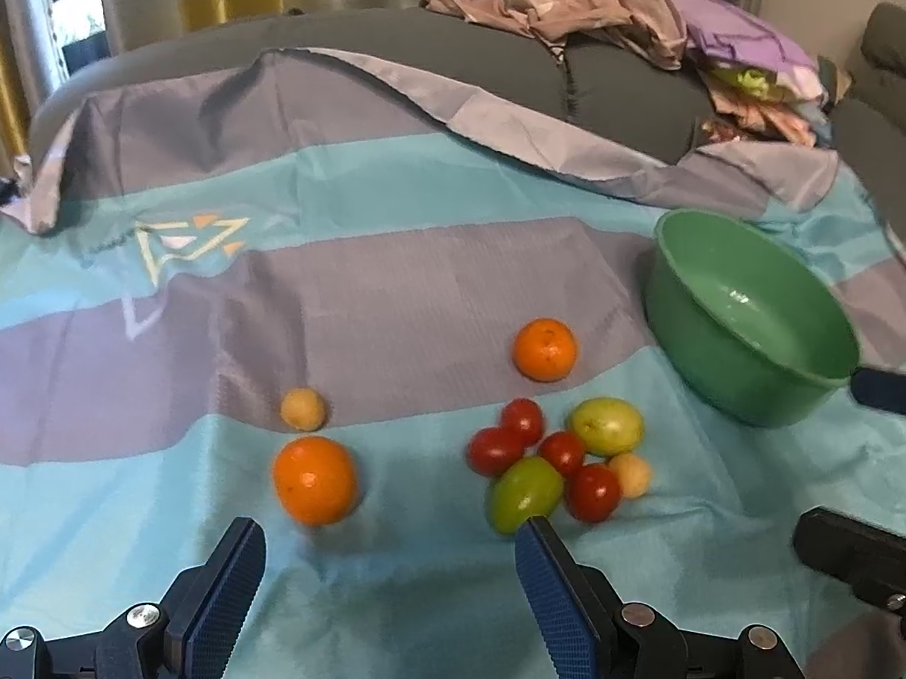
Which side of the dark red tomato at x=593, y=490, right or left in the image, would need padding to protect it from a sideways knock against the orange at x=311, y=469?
left
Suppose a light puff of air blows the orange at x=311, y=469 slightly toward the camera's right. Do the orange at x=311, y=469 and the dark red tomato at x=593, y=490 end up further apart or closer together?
closer together
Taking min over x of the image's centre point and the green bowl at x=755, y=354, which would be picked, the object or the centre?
the centre
